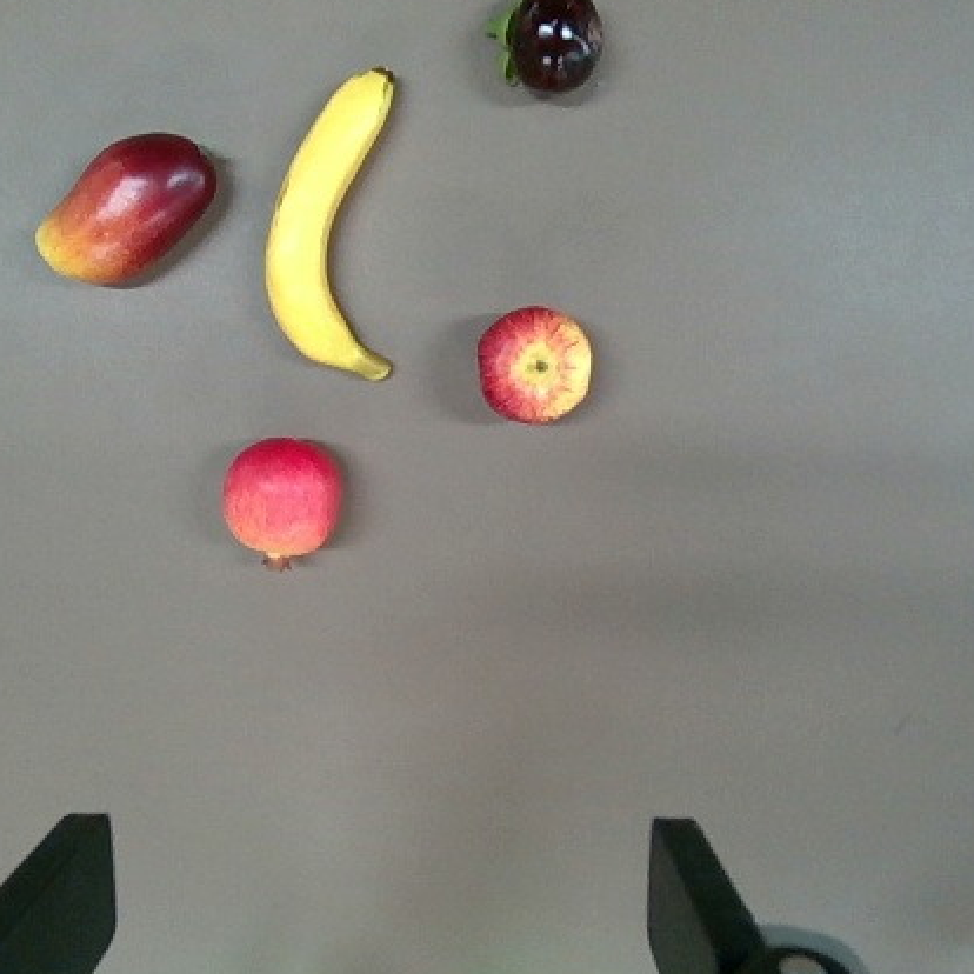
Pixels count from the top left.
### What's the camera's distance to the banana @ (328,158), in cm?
Approximately 56.2 cm.

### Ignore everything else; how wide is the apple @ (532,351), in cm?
Approximately 6.8 cm.

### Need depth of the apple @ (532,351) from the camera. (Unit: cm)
Approximately 55.9 cm.

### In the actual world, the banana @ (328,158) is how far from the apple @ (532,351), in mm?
Approximately 174 mm.

